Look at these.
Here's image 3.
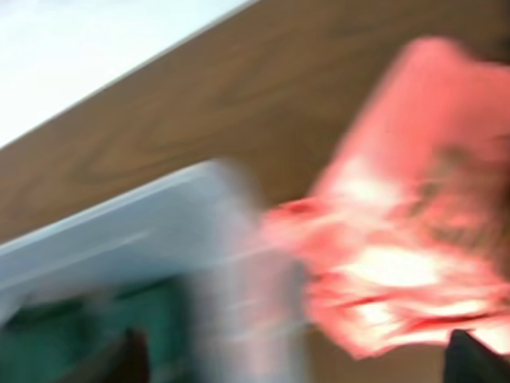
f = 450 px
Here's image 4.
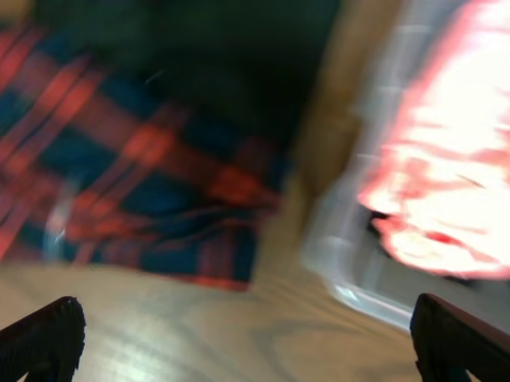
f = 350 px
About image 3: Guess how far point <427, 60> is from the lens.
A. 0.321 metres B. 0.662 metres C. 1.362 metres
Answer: A. 0.321 metres
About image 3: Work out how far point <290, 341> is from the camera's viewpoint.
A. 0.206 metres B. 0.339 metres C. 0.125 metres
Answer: B. 0.339 metres
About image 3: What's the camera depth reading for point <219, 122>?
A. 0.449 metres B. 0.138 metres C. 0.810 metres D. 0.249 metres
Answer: A. 0.449 metres
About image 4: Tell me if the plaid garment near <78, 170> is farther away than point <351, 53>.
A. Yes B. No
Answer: B. No
